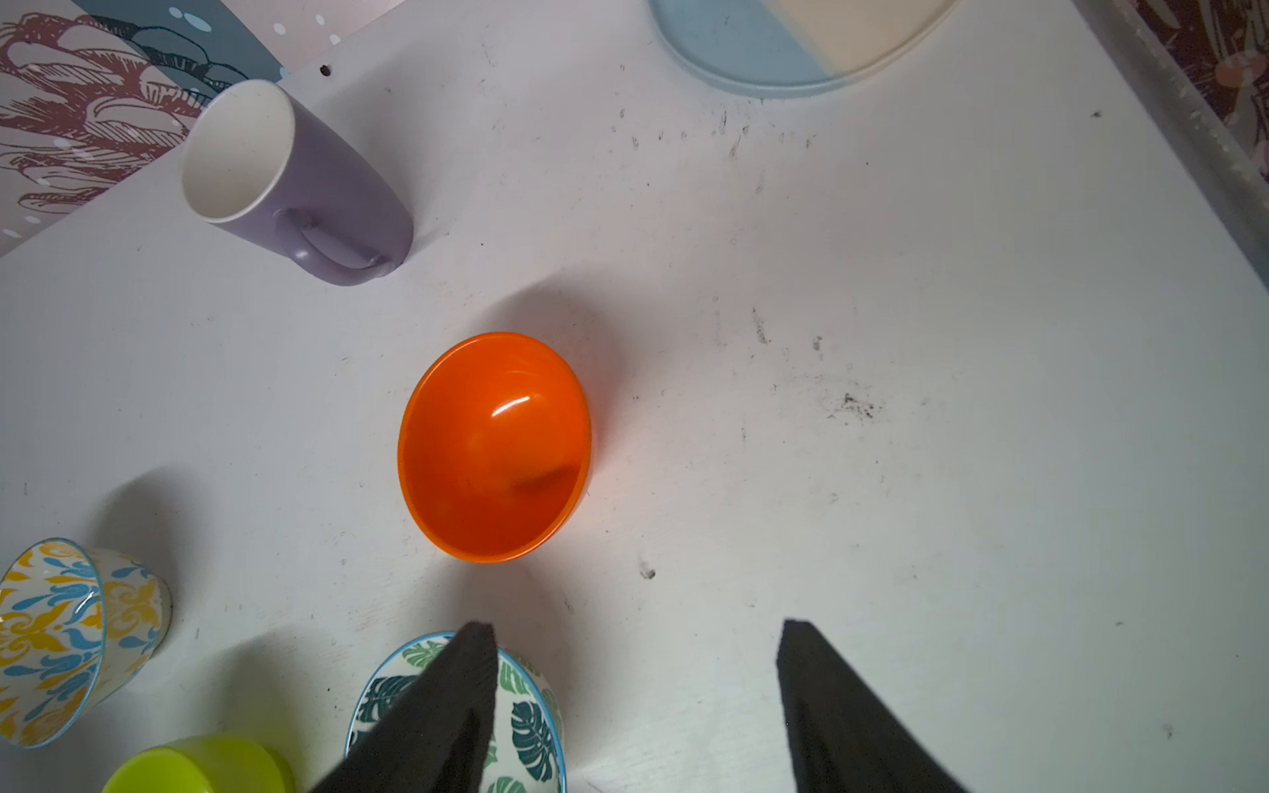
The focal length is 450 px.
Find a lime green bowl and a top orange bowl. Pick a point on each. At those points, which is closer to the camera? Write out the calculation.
Lime green bowl: at (209, 764), depth ~ 24.8 cm
Top orange bowl: at (496, 425), depth ~ 27.5 cm
Depths: 24.8 < 27.5
Closer to the camera: lime green bowl
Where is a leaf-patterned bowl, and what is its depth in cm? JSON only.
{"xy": [526, 745], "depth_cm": 24.8}
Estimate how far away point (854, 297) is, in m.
0.254
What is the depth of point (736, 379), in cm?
26.3
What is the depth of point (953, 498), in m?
0.227
